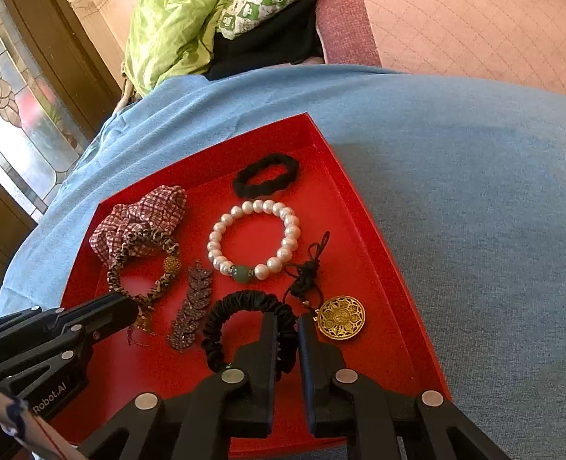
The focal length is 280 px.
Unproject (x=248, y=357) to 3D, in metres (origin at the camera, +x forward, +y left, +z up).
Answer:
(0.087, 0.012, -0.043)

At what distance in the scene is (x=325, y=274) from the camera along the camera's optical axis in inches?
6.30

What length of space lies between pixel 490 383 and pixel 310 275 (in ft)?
0.38

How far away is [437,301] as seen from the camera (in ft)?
0.42

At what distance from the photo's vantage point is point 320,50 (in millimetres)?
457

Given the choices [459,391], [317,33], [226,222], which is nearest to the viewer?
[459,391]

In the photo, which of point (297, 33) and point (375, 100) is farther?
point (297, 33)

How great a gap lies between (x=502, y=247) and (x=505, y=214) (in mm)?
29

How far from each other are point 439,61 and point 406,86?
11.5 centimetres

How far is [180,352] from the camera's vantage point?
0.496 feet

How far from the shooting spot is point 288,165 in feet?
0.77

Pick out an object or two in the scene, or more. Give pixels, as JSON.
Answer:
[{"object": "black ruffled hair tie", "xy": [243, 305]}, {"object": "black knotted cord", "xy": [304, 280]}]

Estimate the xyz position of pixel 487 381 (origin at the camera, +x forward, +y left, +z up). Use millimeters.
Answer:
(91, -98, -70)

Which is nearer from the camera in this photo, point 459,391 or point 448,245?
point 459,391

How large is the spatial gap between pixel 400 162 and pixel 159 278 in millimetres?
212

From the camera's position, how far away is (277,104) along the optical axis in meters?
0.34

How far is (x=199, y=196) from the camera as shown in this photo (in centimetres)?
25.4

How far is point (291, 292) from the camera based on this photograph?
150mm
